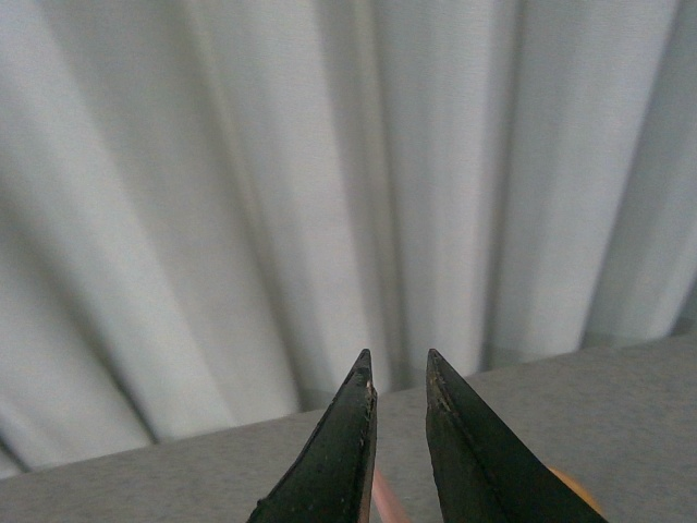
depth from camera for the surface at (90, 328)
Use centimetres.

Close to 41.7 centimetres.

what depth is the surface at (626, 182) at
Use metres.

It's 0.394 metres away.

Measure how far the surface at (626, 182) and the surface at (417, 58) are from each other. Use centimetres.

Approximately 22.9 centimetres.

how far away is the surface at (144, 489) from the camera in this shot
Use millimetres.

Somewhere near 442 millimetres.

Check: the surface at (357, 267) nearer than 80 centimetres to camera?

Yes.

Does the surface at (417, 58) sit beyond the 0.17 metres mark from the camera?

Yes.

